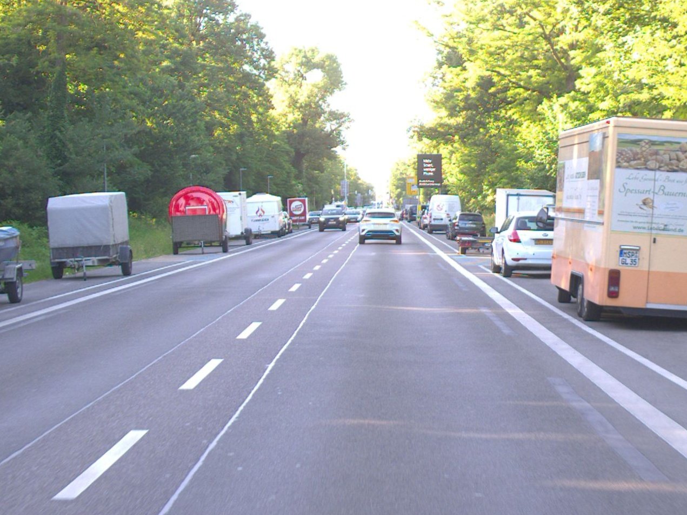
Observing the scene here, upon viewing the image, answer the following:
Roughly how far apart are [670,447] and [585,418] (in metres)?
1.52

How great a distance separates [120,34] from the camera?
75102mm

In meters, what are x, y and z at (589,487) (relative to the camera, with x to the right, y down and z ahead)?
(1.35, 1.26, 10.14)

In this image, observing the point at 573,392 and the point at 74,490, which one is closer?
the point at 74,490

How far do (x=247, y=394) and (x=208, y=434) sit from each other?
2595mm

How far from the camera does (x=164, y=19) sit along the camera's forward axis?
76.3m

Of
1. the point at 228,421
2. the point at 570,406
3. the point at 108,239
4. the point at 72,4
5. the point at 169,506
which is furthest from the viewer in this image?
the point at 72,4

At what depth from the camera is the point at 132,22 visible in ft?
246

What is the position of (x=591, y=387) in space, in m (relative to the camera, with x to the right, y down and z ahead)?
(2.11, 1.10, 15.76)

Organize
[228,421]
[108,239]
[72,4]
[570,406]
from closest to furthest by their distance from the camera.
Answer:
[228,421]
[570,406]
[108,239]
[72,4]

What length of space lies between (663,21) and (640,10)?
341 centimetres

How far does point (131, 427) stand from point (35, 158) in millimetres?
57585

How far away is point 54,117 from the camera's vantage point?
7895 centimetres

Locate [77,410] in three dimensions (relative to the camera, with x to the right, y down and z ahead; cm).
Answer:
(-200, 114, 1398)

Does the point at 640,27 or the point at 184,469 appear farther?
the point at 640,27

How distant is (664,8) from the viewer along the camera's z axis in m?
60.2

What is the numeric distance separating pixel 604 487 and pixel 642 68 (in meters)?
52.4

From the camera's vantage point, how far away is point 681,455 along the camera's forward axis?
37.8ft

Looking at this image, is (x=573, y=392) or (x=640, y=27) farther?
(x=640, y=27)

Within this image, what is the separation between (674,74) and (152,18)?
84.9 feet

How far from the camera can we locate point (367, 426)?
42.2 feet

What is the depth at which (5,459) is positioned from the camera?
11322mm

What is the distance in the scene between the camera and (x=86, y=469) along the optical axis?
35.6 feet
